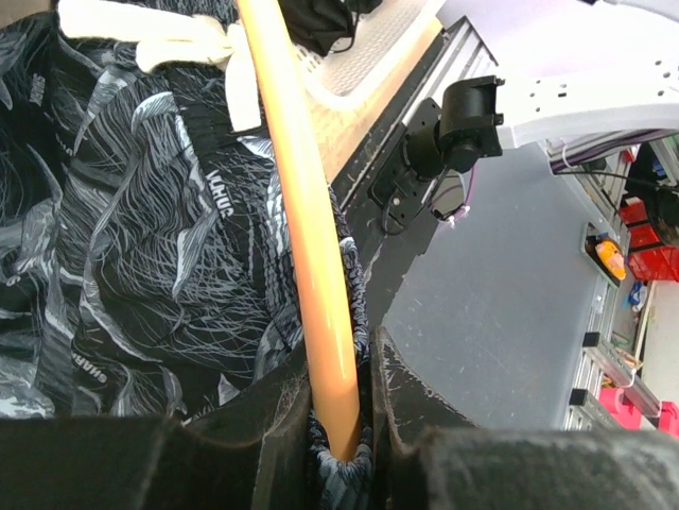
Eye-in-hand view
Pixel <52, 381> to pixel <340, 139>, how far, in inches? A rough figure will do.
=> 15in
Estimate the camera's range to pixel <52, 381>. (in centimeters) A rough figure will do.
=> 35cm
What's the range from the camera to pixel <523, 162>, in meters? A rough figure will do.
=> 0.76m
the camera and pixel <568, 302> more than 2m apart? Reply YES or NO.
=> NO
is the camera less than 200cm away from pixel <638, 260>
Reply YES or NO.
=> NO
